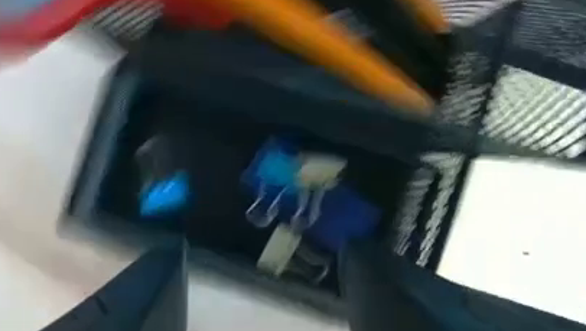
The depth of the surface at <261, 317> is 182 mm.
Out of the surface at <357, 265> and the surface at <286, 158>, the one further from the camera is the surface at <286, 158>.
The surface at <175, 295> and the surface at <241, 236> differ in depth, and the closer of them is the surface at <175, 295>.
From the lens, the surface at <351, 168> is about 180 mm away.
